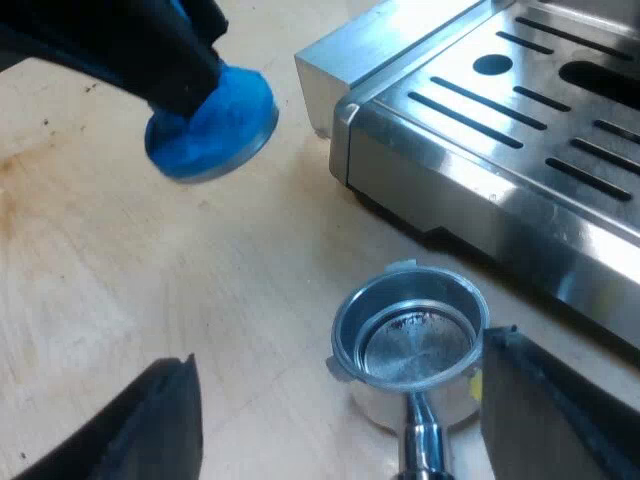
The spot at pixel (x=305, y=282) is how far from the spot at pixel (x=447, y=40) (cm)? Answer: 15.0
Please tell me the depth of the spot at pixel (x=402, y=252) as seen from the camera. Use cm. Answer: 30.7
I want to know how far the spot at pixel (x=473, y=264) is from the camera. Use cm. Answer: 29.4
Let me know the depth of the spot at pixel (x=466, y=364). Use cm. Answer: 21.1
